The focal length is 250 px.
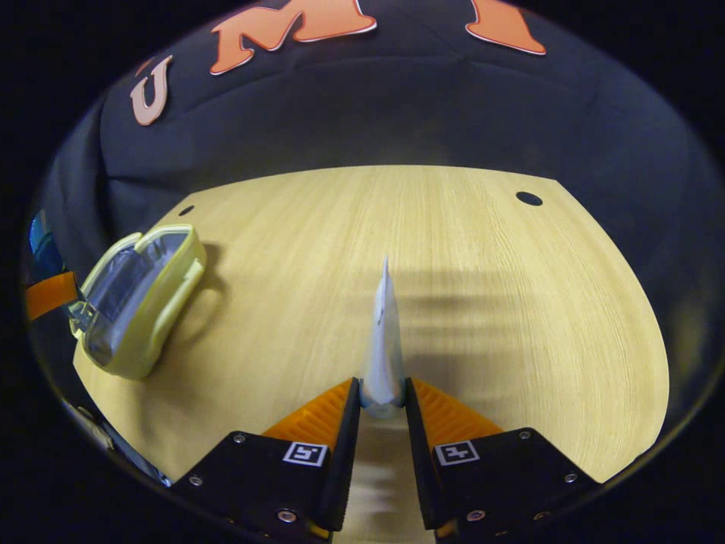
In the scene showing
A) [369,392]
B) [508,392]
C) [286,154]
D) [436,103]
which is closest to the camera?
[369,392]

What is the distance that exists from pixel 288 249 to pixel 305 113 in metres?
0.342

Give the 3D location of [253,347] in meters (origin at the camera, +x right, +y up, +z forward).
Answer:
(-0.117, -0.090, 0.228)

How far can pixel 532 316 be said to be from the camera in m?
0.204

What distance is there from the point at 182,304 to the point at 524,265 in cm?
45.1

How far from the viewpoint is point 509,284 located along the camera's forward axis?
23.8cm

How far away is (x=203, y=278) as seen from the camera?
0.324 m

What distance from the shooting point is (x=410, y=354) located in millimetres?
202

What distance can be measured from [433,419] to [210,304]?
1.016 ft

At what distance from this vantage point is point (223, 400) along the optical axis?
0.606 feet

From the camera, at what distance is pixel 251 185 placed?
560 millimetres

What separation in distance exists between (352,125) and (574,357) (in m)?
0.558

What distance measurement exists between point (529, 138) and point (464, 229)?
318 mm

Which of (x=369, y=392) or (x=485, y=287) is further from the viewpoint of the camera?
(x=485, y=287)

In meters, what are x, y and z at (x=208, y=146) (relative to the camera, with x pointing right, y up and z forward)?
(-0.418, 0.380, 0.467)

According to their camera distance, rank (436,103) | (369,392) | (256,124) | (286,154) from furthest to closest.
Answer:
(286,154)
(256,124)
(436,103)
(369,392)

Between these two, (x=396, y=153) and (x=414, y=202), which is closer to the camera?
(x=414, y=202)

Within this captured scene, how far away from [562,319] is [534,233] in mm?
164

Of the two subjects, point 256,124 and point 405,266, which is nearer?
point 405,266

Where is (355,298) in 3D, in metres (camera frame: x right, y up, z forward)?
(-0.008, -0.032, 0.258)

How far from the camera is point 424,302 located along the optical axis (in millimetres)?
240

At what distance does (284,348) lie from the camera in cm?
22.4

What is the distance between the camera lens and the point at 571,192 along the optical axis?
40.1 centimetres
